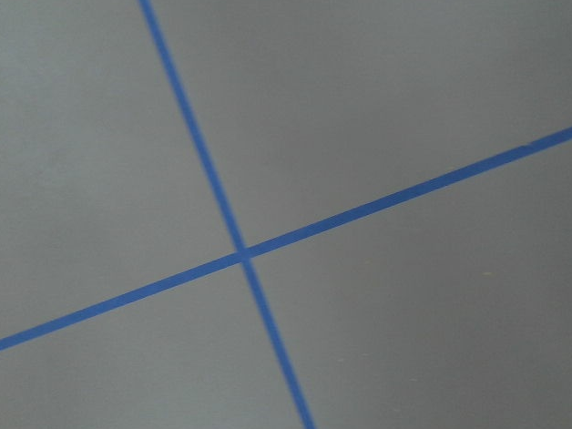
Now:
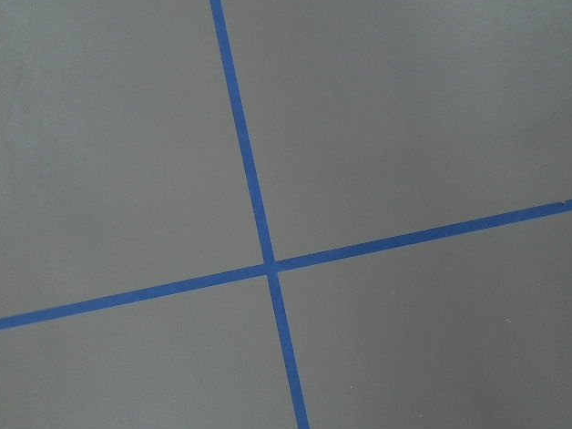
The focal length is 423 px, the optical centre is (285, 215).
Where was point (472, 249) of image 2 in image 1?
[439, 206]
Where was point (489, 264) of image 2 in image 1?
[459, 219]
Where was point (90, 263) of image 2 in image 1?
[74, 276]
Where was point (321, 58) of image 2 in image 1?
[260, 39]
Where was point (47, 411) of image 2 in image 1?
[61, 417]
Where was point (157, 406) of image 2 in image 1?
[158, 400]
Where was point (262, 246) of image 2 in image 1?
[232, 235]
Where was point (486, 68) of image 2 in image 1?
[429, 18]
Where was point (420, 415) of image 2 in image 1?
[410, 377]
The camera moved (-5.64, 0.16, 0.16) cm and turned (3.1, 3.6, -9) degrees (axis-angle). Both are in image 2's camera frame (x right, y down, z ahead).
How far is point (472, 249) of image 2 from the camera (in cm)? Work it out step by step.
In image 1: (439, 206)
Lens distortion: small
With the camera's turn undone = (439, 206) rotated by (-3.1, -3.6, 9) degrees = (408, 250)
Parallax in x = 408 - 472 = -64 px
Pixels from centre = 408 - 285 = 123 px
Depth = (focal length * move right - pixels from centre * move ahead) / parallax = (423 * (-5.64) - 123 * 0.16) / (-64) = (-2385.72 - 19.68) / (-64) = -2405.4 / (-64) = 37.6 cm
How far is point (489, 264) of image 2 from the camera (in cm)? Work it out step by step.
In image 1: (459, 219)
Lens distortion: small
With the camera's turn undone = (459, 219) rotated by (-3.1, -3.6, 9) degrees = (425, 266)
Parallax in x = 425 - 489 = -64 px
Pixels from centre = 425 - 285 = 140 px
Depth = (focal length * move right - pixels from centre * move ahead) / parallax = (423 * (-5.64) - 140 * 0.16) / (-64) = (-2385.72 - 22.4) / (-64) = -2408.12 / (-64) = 37.6 cm
